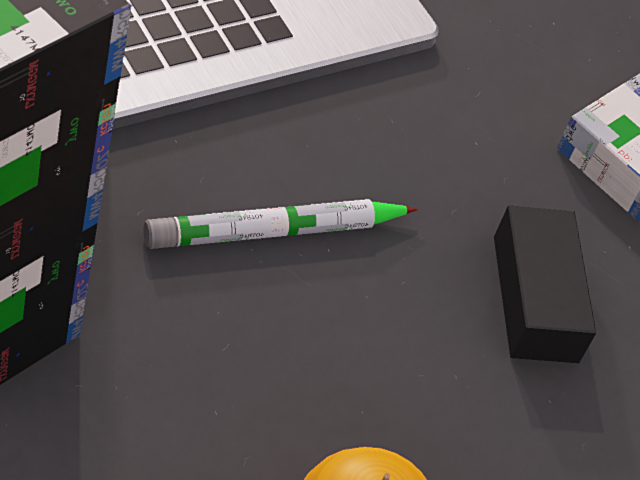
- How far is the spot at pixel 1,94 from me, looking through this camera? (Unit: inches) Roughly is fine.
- About 23 in from the camera.
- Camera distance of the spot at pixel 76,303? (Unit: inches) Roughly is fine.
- It's about 29 in away.
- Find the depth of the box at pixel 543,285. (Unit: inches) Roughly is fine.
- The camera is 32 in from the box at pixel 543,285.
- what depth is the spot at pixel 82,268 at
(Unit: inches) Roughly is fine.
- Its depth is about 28 in.
